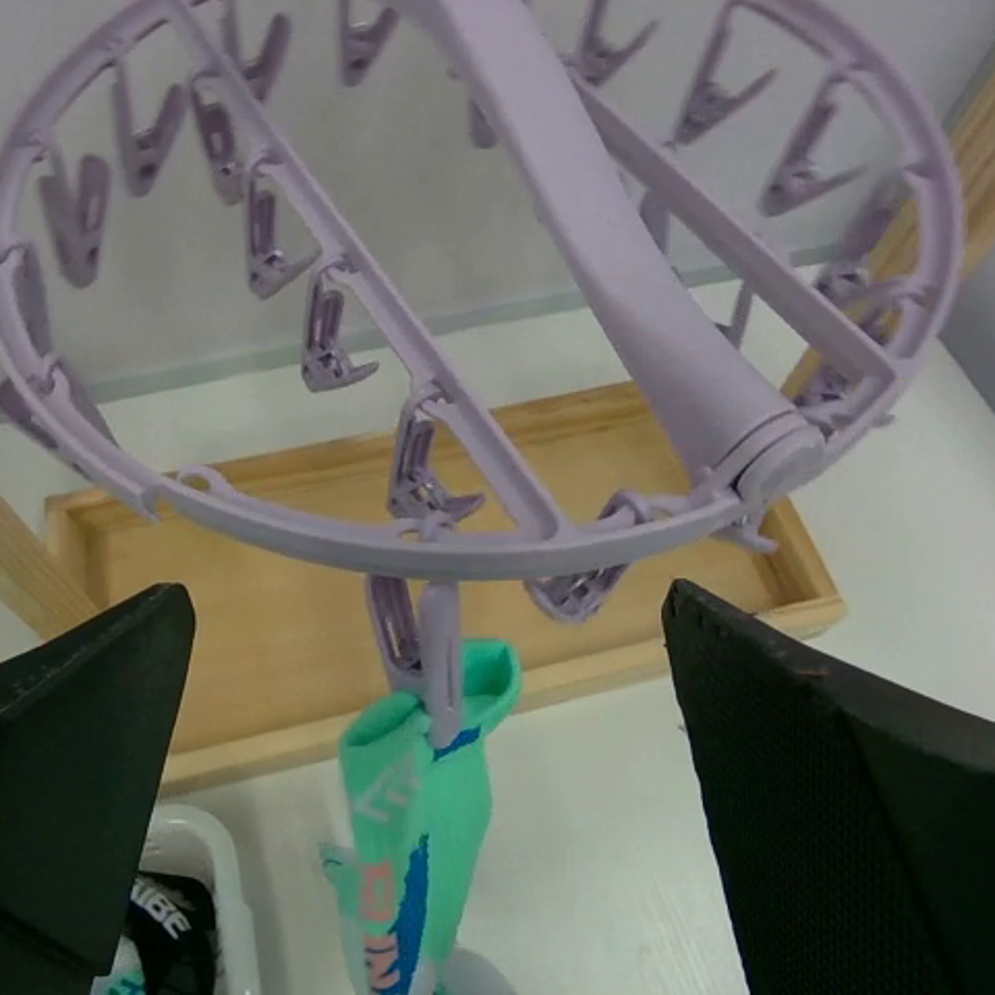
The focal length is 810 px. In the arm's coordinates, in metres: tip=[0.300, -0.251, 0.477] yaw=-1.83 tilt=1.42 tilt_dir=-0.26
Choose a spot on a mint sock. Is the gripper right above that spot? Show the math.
Mint sock: at (419, 799)
Where the gripper would land: (412, 739)
Error right in the image: about 0.002 m
Error up in the image: about -0.013 m
Image right, in the arm's axes = (cos(yaw), sin(yaw)) = (cos(-1.83), sin(-1.83)) = (-0.256, -0.967)
Image up, in the arm's axes = (-sin(yaw), cos(yaw)) = (0.967, -0.256)
Move = error right * image right + error up * image up = 0.002 * (-0.256, -0.967) + (-0.013) * (0.967, -0.256) = (-0.013, 0.001) m
New position = tip + move = (0.300, -0.251) + (-0.013, 0.001) = (0.287, -0.250) m
Length of the move = sqrt((-0.013)^2 + 0.001^2) = 0.013 m
Lined up (within 0.02 m)? 0.013 < 0.02, so yes
